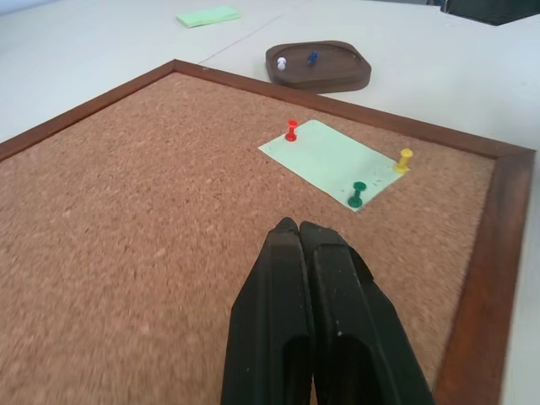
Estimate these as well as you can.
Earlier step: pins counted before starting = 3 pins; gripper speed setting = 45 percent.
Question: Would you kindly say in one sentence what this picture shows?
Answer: It shows a black gripper over a framed cork board that has a light green note pinned to it, with a small brown tray on the white surface behind.

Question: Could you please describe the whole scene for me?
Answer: A cork board with a brown wooden frame lies on a white surface, with a pale green note pinned to it by red, yellow and green pushpins. Beyond the board are a small brown tray holding a white and a blue pushpin, and some more pale green paper. The black gripper fingers reach in from the bottom of the view.

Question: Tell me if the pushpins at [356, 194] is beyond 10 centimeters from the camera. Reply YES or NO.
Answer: YES

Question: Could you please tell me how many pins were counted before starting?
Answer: 3 pins were counted before starting.

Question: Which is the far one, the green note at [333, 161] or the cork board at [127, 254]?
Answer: green note

